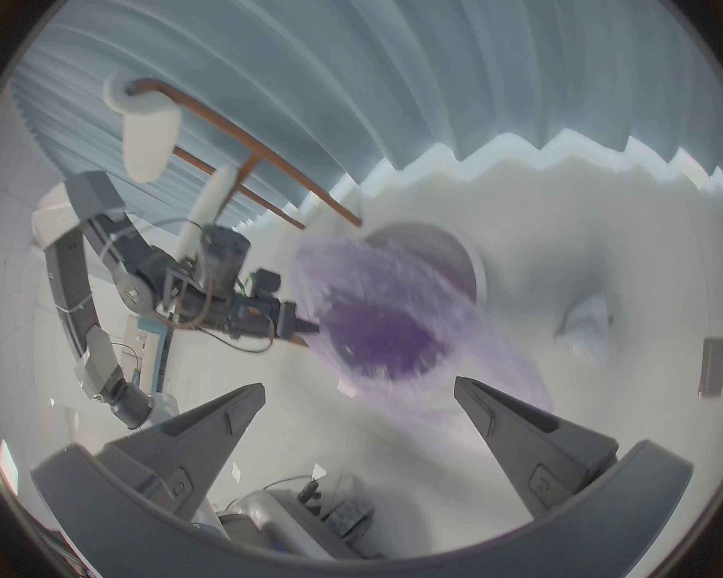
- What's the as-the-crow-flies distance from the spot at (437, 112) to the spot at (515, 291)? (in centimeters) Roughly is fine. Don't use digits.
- forty-five centimetres
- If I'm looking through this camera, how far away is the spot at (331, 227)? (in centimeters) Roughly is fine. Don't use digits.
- seventy-nine centimetres
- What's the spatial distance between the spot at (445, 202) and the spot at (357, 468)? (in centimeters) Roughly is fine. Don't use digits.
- seventy-one centimetres
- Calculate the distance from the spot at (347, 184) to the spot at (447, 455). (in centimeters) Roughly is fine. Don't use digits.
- ninety-four centimetres
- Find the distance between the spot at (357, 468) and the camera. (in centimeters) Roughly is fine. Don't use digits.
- forty-one centimetres
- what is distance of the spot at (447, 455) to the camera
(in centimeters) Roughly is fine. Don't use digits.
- thirty-two centimetres
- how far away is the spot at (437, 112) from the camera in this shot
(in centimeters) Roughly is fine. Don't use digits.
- thirty-nine centimetres
